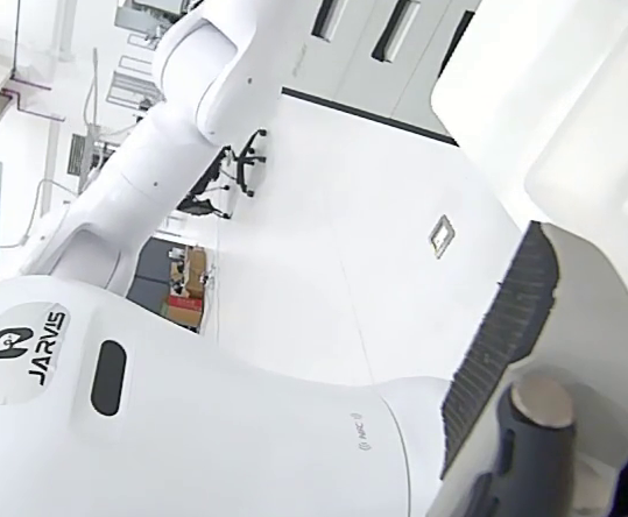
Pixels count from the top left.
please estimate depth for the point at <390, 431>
Approximately 52.1 centimetres

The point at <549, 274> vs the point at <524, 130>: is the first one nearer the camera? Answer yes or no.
Yes

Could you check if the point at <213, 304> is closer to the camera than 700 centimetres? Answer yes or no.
Yes

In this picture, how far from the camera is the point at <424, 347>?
Approximately 211.7 centimetres

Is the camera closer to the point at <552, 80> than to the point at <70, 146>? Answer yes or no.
Yes

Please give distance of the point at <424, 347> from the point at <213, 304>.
Approximately 261.4 centimetres

